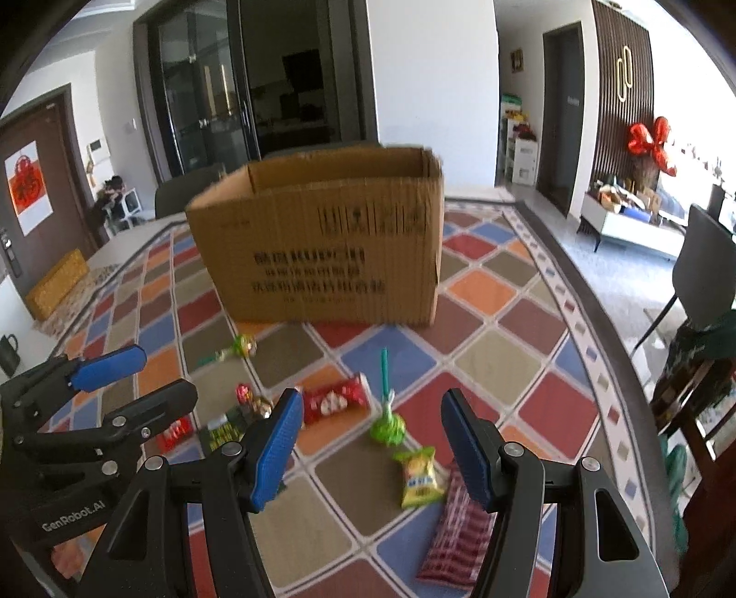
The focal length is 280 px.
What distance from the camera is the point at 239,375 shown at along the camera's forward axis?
0.255 metres

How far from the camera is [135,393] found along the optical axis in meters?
0.236

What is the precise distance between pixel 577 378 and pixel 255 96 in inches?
160.99

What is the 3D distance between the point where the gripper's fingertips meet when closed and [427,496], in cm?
9.6

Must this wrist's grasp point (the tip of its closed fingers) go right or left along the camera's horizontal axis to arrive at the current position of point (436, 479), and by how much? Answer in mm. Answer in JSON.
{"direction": "right", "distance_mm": 44}

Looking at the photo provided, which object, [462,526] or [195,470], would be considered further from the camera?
[462,526]

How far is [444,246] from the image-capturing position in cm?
39.9

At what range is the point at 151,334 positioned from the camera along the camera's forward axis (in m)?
0.309

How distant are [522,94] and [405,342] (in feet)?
13.593

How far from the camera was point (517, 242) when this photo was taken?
0.402m

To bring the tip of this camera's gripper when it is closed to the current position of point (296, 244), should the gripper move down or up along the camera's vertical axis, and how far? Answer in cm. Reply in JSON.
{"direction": "up", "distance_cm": 9.7}

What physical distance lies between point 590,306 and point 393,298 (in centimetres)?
25.9

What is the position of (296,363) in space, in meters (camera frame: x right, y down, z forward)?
(-0.072, 0.044, 0.262)

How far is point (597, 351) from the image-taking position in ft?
0.767

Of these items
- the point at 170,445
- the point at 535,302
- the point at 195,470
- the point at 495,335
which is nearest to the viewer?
the point at 195,470

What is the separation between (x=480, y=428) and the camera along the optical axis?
0.271 ft

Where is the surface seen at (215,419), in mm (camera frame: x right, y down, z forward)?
(-132, 86, 203)

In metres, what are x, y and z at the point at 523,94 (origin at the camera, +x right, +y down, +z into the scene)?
(1.975, -2.898, 2.447)

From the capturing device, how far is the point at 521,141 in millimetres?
2517

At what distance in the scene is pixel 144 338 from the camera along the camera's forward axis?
0.304 meters

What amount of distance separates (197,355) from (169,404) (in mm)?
202

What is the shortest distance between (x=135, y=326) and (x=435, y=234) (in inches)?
17.20

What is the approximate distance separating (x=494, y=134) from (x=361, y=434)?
4.752ft

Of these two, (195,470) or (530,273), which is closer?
(195,470)

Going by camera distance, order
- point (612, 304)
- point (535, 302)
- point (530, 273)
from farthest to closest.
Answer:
1. point (612, 304)
2. point (530, 273)
3. point (535, 302)

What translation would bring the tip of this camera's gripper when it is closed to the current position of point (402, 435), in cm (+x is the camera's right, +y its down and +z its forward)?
(2.0, 4.7, 5.9)

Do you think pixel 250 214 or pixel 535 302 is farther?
pixel 535 302
